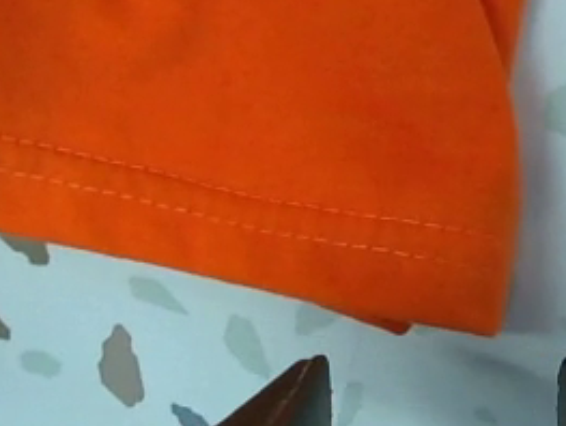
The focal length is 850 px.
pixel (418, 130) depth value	152 millimeters
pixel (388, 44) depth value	152 millimeters
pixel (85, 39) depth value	174 millimeters
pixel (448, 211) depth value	152 millimeters
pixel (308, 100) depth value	160 millimeters
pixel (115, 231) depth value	176 millimeters
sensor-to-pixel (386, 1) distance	151 millimeters
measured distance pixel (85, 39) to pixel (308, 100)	46 millimeters
